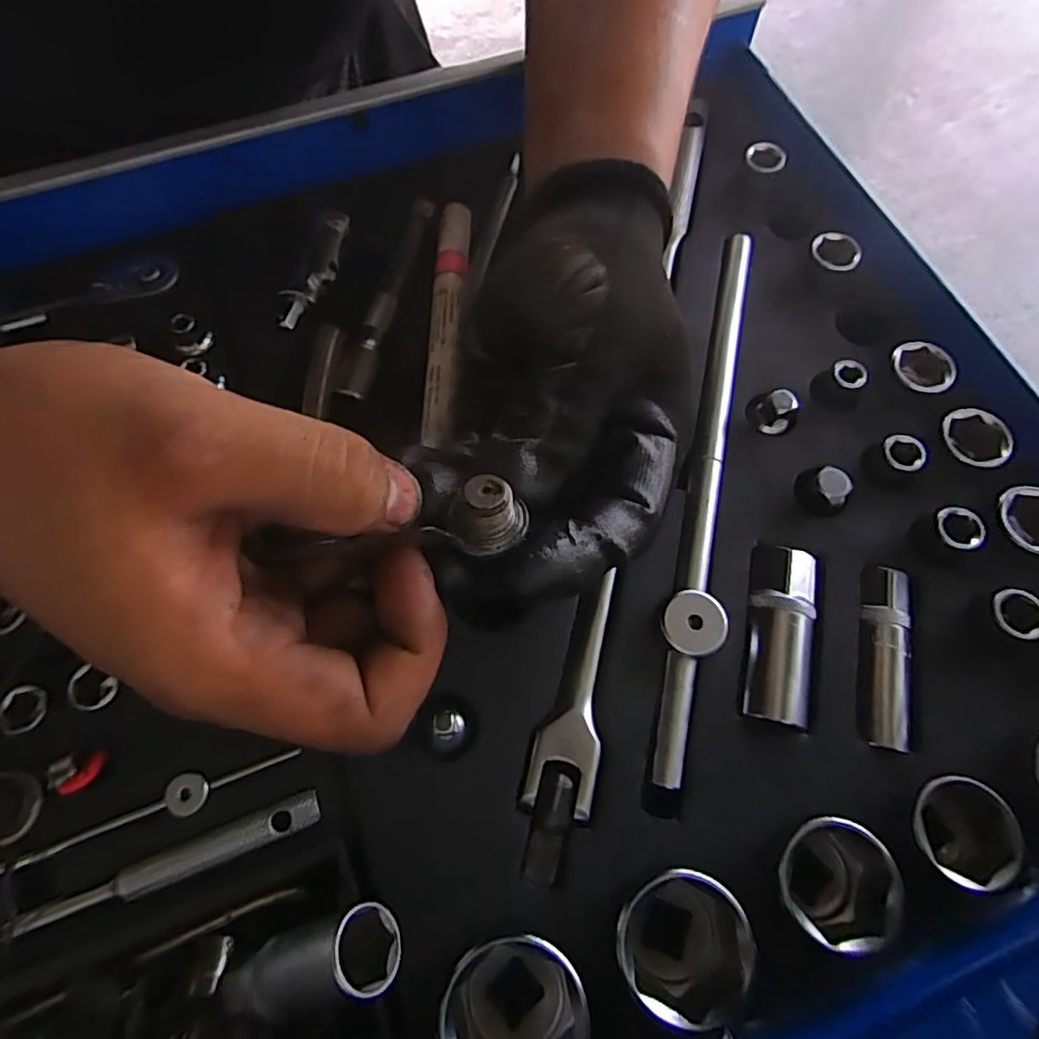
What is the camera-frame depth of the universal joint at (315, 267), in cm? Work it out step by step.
Edges: (343, 212), (287, 330)
True size across the line of sight ~ 6.1 cm
Size in the image = sqrt((343 - 287)**2 + (330 - 212)**2) = 131 px
Focal length ~ 610 px
Distance from the camera = focal length * true size / size in the image = 610 * 6.1 / 131 = 28.4 cm
